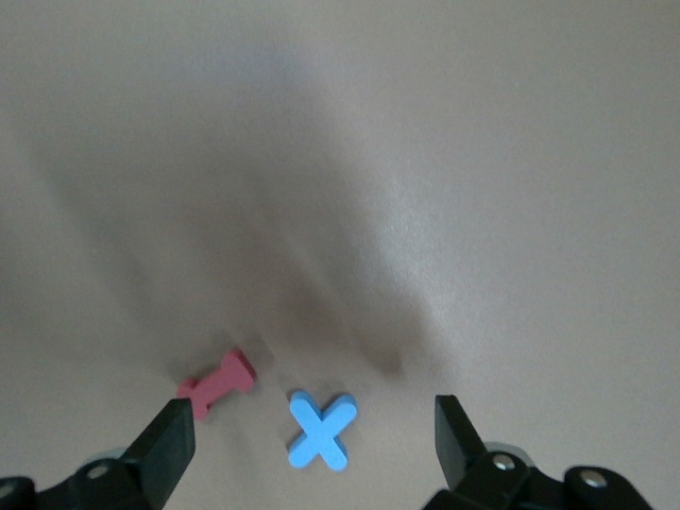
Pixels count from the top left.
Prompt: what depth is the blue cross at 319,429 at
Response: ~17.5 centimetres

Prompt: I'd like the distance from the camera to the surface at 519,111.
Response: ~17.3 centimetres

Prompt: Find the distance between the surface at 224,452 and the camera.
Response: ~18.2 centimetres

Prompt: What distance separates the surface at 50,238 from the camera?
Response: ~16.8 centimetres

